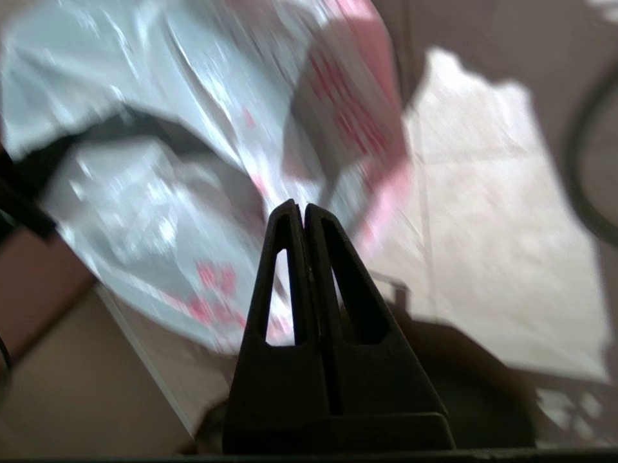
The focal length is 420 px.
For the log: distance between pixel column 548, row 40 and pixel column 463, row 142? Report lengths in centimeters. about 11.8 cm
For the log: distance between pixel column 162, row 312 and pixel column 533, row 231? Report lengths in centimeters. about 42.4 cm
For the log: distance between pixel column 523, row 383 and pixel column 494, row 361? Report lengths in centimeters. about 5.8 cm
